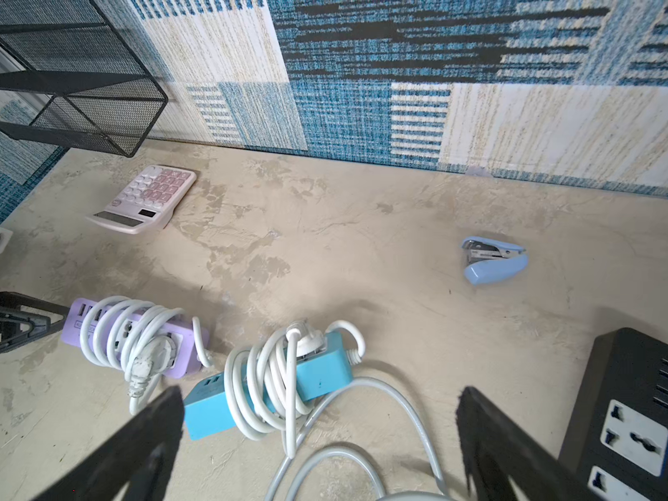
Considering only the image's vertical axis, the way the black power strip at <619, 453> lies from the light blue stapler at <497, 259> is down.
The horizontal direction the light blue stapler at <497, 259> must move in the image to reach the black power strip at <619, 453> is right.
